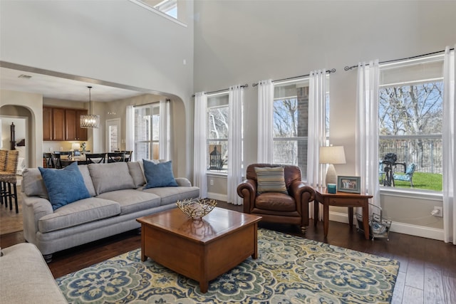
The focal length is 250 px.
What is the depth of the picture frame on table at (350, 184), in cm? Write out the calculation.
Opposite edges: (337, 184), (360, 184)
Actual size ≈ 32.4 cm
Size in pixels = 360 - 337 = 23 px
Distance = focal length * actual size / size in pixels = 250 * 32.4 / 23 = 352.2 cm
